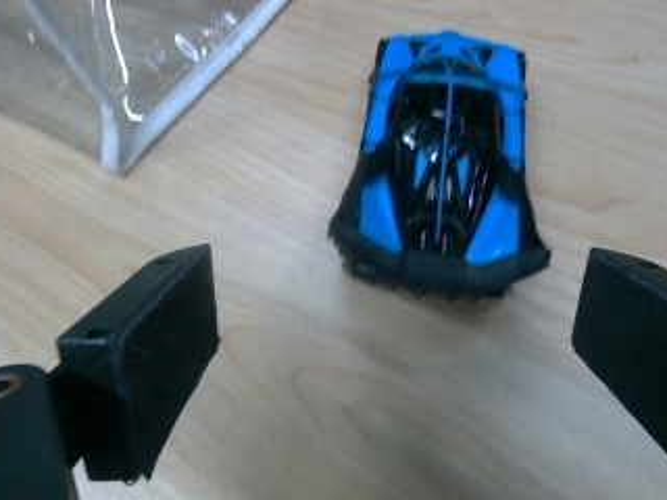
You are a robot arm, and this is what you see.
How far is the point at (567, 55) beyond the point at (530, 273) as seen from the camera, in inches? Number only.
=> 3.7
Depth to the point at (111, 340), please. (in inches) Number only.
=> 2.5
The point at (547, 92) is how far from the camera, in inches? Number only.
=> 8.6
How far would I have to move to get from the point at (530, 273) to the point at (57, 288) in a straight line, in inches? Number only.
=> 6.7
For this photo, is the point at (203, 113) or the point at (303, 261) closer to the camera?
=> point at (303, 261)
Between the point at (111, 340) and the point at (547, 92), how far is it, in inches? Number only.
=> 8.8
